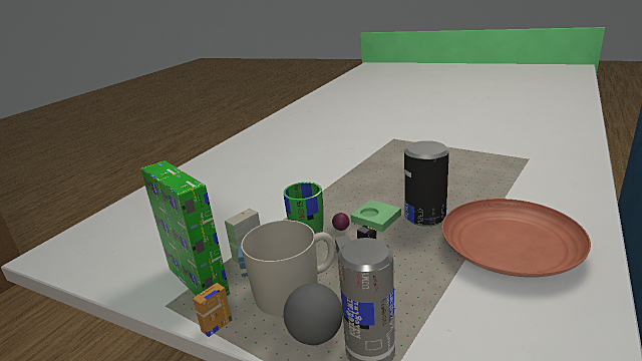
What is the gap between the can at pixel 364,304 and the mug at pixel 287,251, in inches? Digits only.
2.9
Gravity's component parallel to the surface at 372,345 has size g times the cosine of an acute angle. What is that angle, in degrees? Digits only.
0
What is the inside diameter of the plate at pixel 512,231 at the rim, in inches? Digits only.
7.4
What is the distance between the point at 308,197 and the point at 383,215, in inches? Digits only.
4.9
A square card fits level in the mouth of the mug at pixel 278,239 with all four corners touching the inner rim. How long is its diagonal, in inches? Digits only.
3.5
